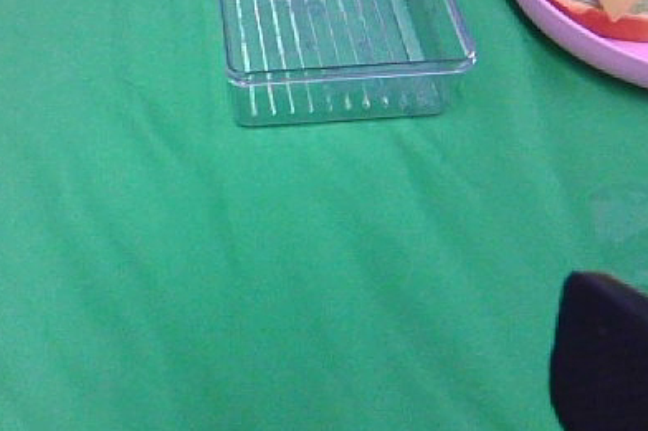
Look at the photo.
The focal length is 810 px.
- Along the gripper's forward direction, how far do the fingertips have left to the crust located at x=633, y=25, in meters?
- It's 0.370 meters.
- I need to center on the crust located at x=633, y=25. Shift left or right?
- My answer: right.
